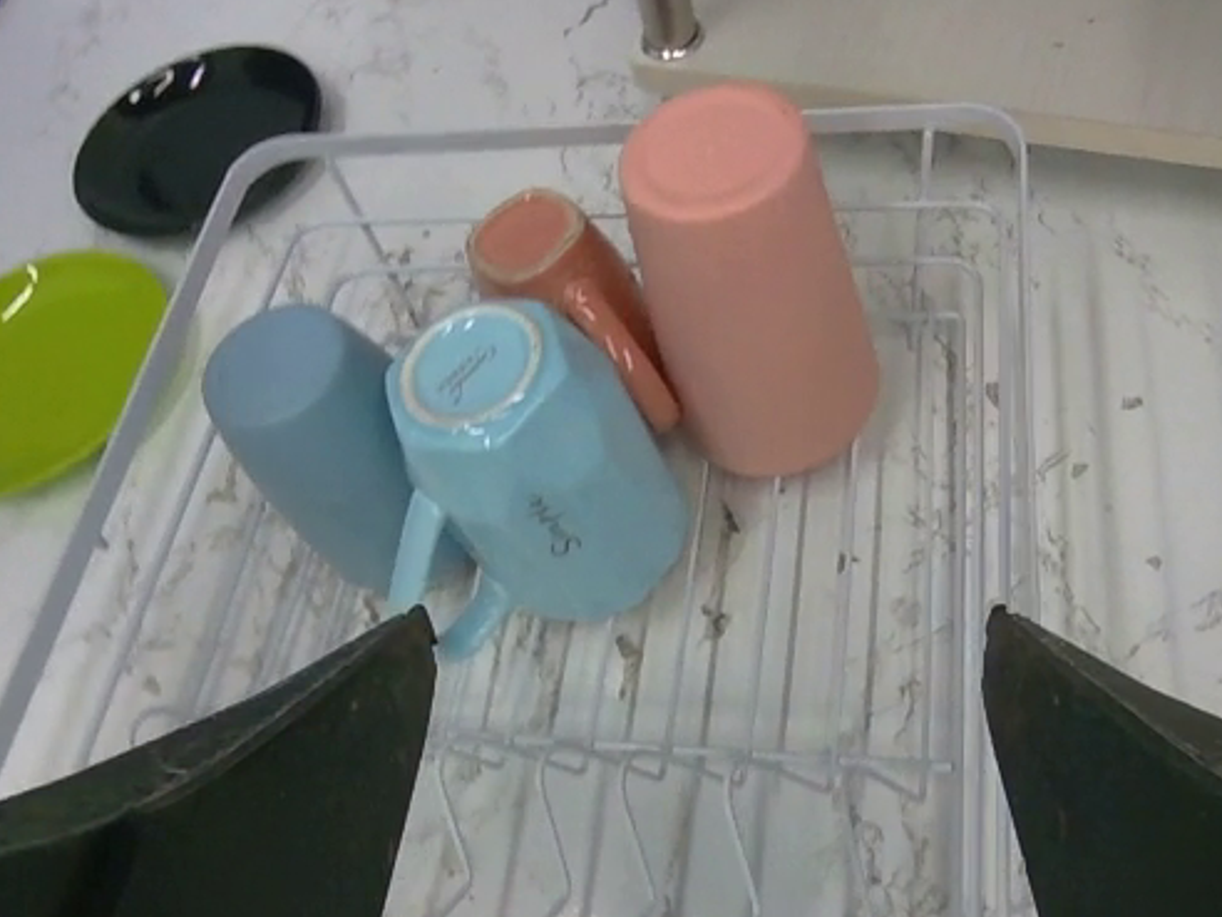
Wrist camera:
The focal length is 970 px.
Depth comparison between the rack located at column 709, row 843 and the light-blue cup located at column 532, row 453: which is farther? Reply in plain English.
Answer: I'd go with the rack.
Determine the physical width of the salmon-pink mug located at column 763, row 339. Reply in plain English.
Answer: It measures about 6.8 centimeters.
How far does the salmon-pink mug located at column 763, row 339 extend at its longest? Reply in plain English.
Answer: Approximately 14.2 centimeters.
